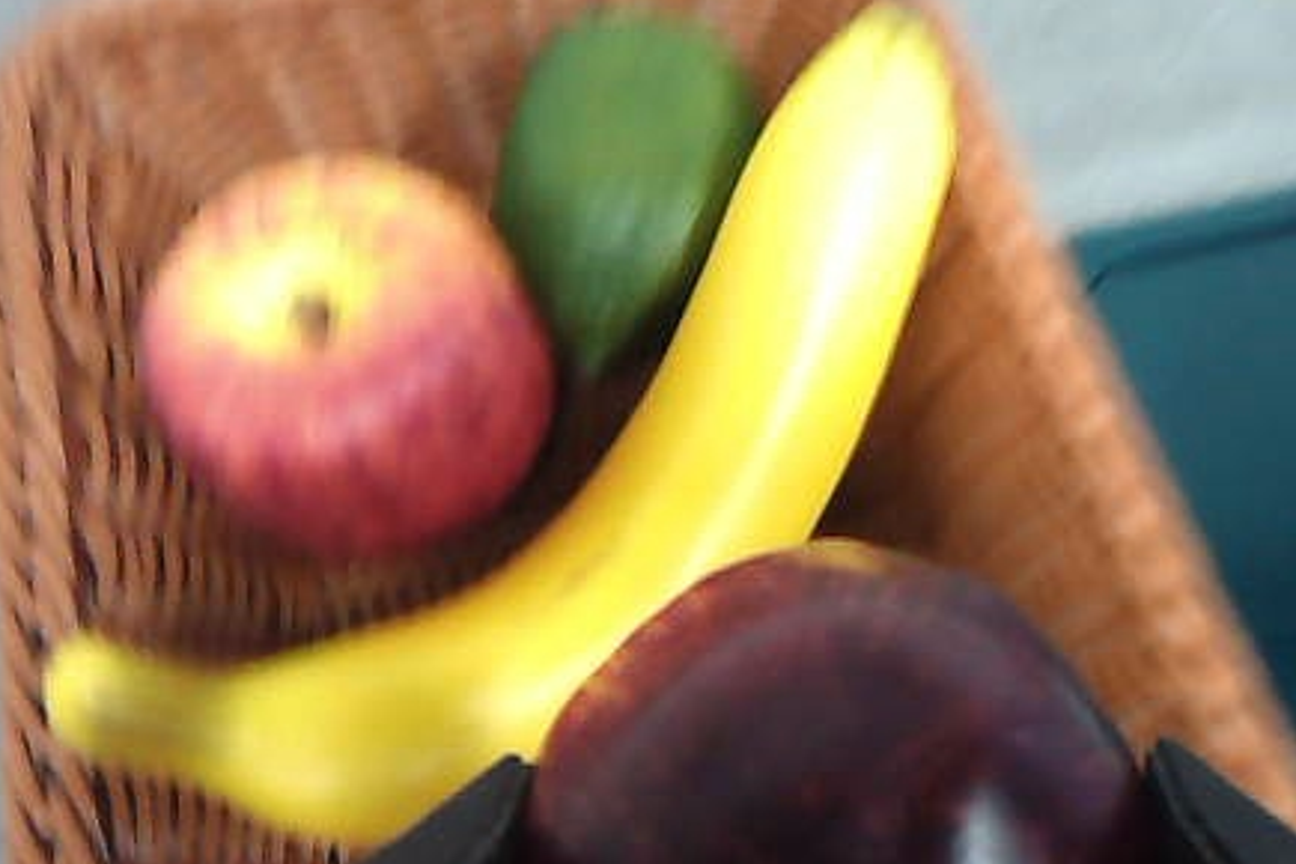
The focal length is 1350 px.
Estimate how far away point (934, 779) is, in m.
0.096
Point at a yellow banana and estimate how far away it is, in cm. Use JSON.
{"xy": [680, 496], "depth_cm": 25.4}
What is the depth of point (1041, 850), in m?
0.096
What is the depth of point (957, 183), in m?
0.279
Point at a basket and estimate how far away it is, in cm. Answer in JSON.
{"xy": [81, 612], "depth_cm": 23.1}
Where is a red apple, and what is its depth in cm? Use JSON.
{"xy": [344, 353], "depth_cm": 24.1}
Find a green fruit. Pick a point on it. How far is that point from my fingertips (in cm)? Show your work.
Where the fingertips would meet: pixel (858, 788), depth ≈ 12.3 cm
Green fruit: pixel (624, 165), depth ≈ 27.2 cm
Ahead = object depth - fingertip depth = 27.2 - 12.3 = 14.9 cm
Right of the fingertips ≈ -4.6 cm
Down from the fingertips ≈ -9.0 cm
Straight-line distance = √(ahead² + right² + down²) = √(14.9² + (-4.6)² + (-9.0)²) = 18.0 cm
